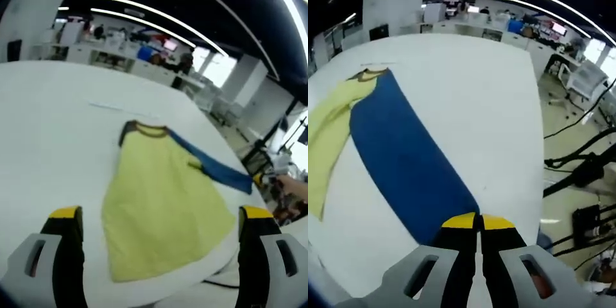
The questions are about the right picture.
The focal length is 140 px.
**Estimate the distance between the camera and the blue sleeve at (400, 157).**
178 mm

**Which is farther away in this picture, the point at (486, 130) or the point at (501, 52)?**
the point at (501, 52)

**The point at (399, 153) vs the point at (492, 45), which is nearer the lens?**
the point at (399, 153)

**Work out how far the point at (540, 120) is from the camera's viewpoint.**
249 mm

